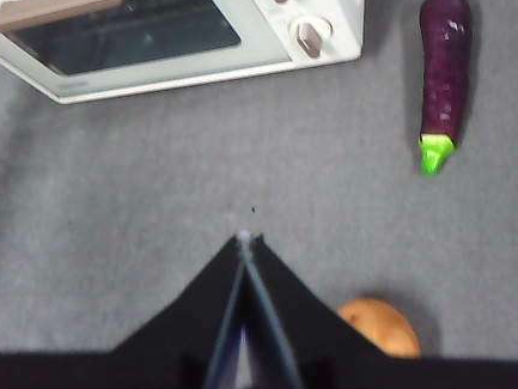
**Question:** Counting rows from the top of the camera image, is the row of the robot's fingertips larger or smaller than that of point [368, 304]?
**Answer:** smaller

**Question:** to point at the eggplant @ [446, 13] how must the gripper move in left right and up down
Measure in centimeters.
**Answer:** 16.6 cm right / 1.0 cm up

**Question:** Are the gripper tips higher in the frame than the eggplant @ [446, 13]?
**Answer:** no

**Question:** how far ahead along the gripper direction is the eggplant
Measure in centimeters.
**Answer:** 34.9 cm

